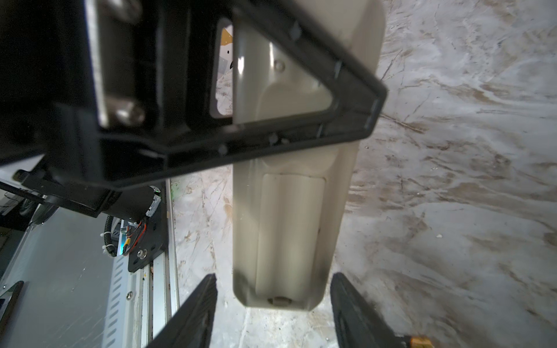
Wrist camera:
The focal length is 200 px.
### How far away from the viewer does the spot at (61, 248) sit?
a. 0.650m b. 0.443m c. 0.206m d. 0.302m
b.

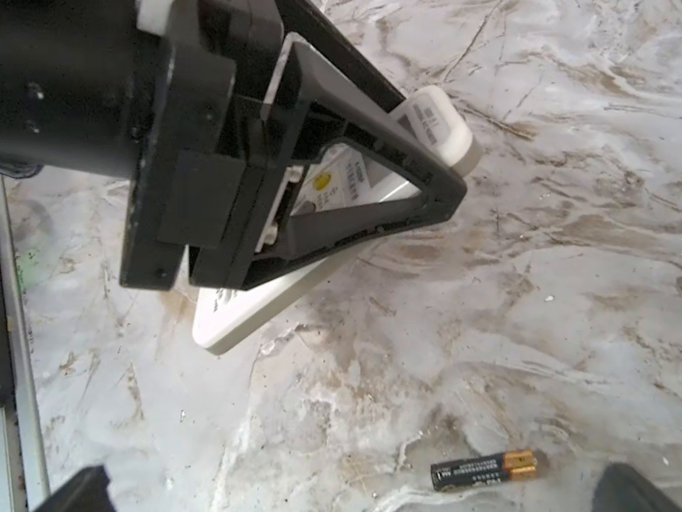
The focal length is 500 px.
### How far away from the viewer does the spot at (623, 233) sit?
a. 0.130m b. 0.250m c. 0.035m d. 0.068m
b.

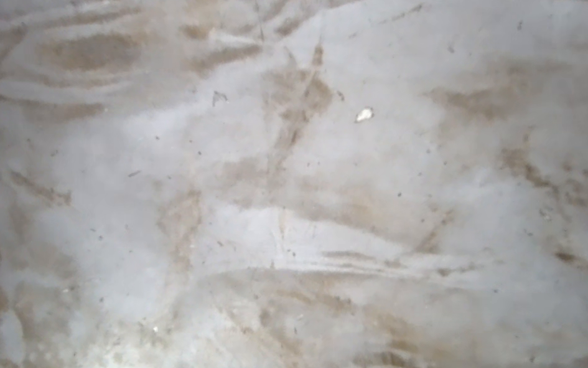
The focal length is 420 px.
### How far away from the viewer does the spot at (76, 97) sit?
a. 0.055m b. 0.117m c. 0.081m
b.

